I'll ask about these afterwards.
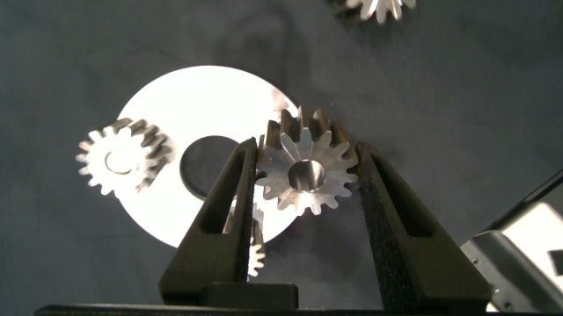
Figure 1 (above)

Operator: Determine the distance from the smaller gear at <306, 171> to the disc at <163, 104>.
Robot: Just about 0.110 meters.
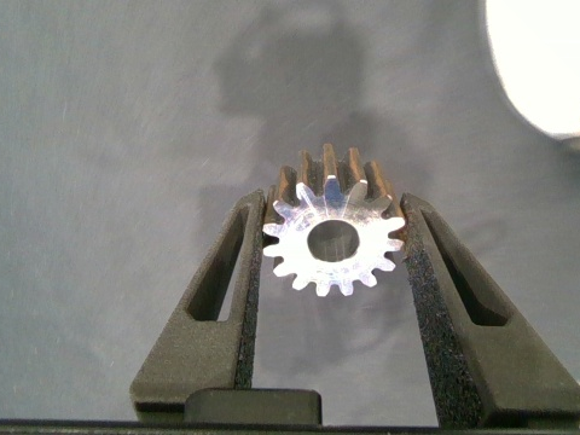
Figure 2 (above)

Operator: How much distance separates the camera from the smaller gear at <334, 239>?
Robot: About 0.116 meters.
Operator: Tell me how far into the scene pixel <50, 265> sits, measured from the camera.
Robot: Close to 0.199 meters.
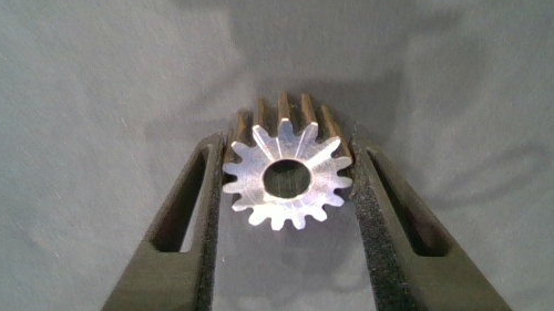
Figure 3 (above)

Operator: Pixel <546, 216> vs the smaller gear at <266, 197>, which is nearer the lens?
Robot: The nearer one is the smaller gear at <266, 197>.
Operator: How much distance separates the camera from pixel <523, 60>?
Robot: Around 0.126 meters.
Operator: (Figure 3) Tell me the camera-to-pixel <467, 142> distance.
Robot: Pixel <467, 142> sits about 0.141 meters away.
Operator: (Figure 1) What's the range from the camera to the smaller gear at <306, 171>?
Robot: Its depth is about 0.114 meters.
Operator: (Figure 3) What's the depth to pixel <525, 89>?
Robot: Looks like 0.131 meters.
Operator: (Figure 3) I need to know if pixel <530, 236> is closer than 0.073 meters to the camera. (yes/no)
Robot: no
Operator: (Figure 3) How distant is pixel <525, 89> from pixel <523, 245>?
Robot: Roughly 0.078 meters in a straight line.
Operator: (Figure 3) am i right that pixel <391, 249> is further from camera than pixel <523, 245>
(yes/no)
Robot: no
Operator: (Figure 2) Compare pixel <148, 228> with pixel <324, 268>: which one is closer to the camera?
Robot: Pixel <324, 268>, by the look of it.
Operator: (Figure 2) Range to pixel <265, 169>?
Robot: It's roughly 0.183 meters from the lens.
